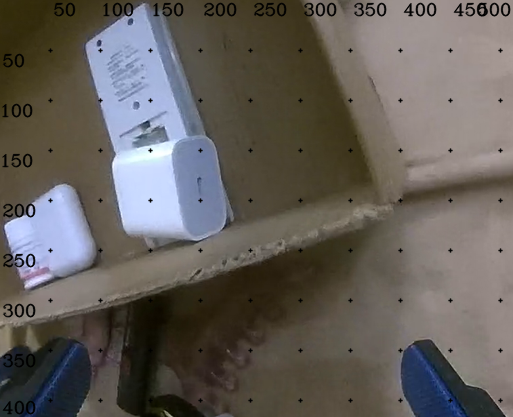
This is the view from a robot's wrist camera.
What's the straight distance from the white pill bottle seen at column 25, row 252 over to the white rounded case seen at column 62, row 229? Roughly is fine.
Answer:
4 centimeters.
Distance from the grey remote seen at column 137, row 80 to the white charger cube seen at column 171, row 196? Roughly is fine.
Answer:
7 centimeters.
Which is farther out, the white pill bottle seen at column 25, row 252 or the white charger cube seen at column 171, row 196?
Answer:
The white pill bottle.
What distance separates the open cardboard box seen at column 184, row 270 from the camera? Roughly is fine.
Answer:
12 centimeters.
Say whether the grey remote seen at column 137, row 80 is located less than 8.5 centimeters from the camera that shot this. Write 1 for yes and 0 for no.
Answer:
0
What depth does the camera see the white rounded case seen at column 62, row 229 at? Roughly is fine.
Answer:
24 centimeters.
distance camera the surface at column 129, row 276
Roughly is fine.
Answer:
15 centimeters.
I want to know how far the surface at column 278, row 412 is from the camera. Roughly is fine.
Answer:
17 centimeters.
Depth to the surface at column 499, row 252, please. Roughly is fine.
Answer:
14 centimeters.
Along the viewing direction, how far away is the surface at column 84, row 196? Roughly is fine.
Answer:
24 centimeters.
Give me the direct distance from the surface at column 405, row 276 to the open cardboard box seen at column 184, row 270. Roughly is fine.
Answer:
9 centimeters.
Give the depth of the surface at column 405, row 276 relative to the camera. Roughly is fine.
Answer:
16 centimeters.
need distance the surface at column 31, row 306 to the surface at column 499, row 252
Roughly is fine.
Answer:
20 centimeters.
